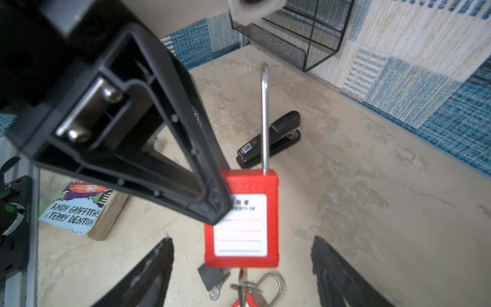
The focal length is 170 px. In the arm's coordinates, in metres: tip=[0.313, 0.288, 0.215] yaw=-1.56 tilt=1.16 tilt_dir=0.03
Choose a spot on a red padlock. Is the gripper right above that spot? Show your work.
Red padlock: pixel (241, 241)
Spot straight below the gripper: (240, 250)
Offset right in the picture ≈ 0.001 m
Offset up in the picture ≈ 0.002 m
Picture right, in the arm's axes = (cos(yaw), sin(yaw)) = (cos(-1.56), sin(-1.56)) = (0.011, -1.000)
Picture up, in the arm's axes = (-sin(yaw), cos(yaw)) = (1.000, 0.011)
Move = offset right × picture right + offset up × picture up = 0.001 × (0.011, -1.000) + 0.002 × (1.000, 0.011) = (0.002, -0.001) m
New position = tip + move = (0.313, 0.288) + (0.002, -0.001) = (0.315, 0.287) m
Length of the move = √(0.002² + (-0.001)²) = 0.002 m
Lined up (within 0.02 m)? 0.002 < 0.02, so yes
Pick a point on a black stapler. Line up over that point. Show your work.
Black stapler: pixel (289, 138)
Spot straight below the gripper: (240, 250)
Offset right in the picture ≈ 0.100 m
Offset up in the picture ≈ 0.245 m
Picture right, in the arm's axes = (cos(yaw), sin(yaw)) = (cos(-1.56), sin(-1.56)) = (0.011, -1.000)
Picture up, in the arm's axes = (-sin(yaw), cos(yaw)) = (1.000, 0.011)
Move = offset right × picture right + offset up × picture up = 0.100 × (0.011, -1.000) + 0.245 × (1.000, 0.011) = (0.246, -0.097) m
New position = tip + move = (0.313, 0.288) + (0.246, -0.097) = (0.559, 0.191) m
Length of the move = √(0.246² + (-0.097)²) = 0.264 m
Lined up before the move (within 0.02 m)? 0.264 ≥ 0.02, so no
